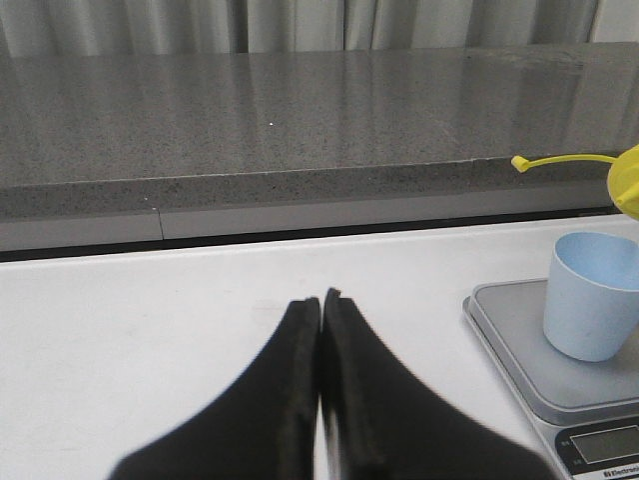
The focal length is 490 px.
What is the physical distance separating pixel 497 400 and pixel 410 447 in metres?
0.386

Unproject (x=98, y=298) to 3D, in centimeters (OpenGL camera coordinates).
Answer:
(-23.0, -8.3, -51.0)

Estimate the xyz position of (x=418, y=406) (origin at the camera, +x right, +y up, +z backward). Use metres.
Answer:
(0.014, -0.027, -0.071)

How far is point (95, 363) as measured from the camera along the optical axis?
0.435 meters

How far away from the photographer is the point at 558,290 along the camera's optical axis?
14.65 inches

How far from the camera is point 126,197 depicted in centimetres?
54.5

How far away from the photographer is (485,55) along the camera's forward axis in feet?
3.524

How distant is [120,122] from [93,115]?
57 mm

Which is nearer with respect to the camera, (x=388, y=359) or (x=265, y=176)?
(x=388, y=359)

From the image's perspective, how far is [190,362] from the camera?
436mm

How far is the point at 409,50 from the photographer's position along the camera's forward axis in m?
1.114

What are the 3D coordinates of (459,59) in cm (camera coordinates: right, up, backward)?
(29.3, 33.2, -103.5)

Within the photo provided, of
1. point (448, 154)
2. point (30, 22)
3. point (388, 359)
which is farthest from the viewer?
point (30, 22)

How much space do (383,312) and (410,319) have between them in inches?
1.08

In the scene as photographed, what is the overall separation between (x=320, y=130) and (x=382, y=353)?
597 millimetres

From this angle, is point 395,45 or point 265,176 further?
point 395,45

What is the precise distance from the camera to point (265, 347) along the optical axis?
9.6 cm

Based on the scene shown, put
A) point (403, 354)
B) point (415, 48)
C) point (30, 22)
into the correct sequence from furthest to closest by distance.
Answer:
point (415, 48) → point (30, 22) → point (403, 354)

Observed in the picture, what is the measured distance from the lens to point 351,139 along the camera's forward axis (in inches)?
25.22

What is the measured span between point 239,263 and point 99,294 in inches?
5.83

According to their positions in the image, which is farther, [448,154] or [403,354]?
[448,154]

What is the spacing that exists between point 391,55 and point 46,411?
92.6 cm

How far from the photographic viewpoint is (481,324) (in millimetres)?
441
